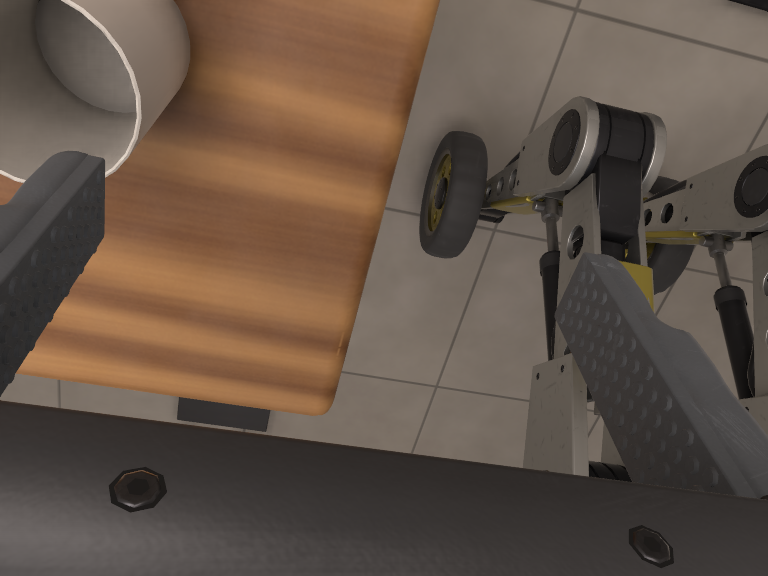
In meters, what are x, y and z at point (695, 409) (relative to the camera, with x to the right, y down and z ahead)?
(0.054, 0.021, 0.111)

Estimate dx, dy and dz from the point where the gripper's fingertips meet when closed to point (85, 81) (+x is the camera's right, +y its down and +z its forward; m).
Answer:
(-0.126, -0.082, 0.136)

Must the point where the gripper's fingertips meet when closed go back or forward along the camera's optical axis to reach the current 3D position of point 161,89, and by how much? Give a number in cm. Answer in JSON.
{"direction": "forward", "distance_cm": 8.9}

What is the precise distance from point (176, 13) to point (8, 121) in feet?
0.27

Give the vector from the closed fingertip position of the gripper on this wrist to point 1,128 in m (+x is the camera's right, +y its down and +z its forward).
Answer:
(-0.134, -0.049, 0.086)

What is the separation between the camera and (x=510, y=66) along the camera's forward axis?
1.06 meters

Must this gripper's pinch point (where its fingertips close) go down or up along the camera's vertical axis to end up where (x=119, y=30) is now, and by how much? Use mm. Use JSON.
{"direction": "up", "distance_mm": 74}

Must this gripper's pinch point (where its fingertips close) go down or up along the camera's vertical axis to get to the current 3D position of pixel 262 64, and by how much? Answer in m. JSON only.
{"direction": "up", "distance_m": 0.091}

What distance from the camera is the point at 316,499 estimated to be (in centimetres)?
6.0

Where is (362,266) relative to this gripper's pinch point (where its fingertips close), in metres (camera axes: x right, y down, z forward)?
(-0.004, -0.001, 0.201)

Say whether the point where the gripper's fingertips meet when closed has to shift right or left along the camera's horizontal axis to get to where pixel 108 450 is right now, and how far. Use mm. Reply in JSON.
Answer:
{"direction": "left", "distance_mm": 18}

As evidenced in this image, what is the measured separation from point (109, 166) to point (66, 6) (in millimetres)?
93

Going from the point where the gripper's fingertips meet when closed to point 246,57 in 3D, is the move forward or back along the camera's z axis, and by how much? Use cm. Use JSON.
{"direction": "forward", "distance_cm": 13.7}

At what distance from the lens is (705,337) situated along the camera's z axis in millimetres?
1391

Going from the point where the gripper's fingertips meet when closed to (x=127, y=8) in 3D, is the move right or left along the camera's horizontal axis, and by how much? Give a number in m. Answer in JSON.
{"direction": "left", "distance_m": 0.082}

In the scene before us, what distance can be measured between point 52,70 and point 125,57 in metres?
0.10

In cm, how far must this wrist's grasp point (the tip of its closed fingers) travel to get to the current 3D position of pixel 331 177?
17.7

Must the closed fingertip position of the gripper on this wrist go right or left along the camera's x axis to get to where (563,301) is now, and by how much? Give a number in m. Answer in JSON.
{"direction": "right", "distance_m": 0.053}

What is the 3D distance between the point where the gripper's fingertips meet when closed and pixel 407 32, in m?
0.17

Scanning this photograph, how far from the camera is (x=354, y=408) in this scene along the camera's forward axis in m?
1.45
